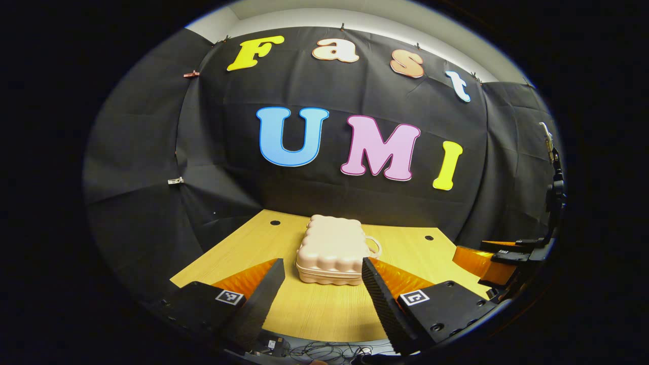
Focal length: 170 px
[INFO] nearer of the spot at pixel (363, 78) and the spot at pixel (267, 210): spot at pixel (363, 78)
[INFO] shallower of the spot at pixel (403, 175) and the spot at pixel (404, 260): spot at pixel (404, 260)
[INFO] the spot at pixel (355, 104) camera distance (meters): 0.65
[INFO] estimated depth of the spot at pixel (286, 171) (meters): 0.80
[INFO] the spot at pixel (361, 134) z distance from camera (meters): 0.70
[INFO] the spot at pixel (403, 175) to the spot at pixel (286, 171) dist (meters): 0.59
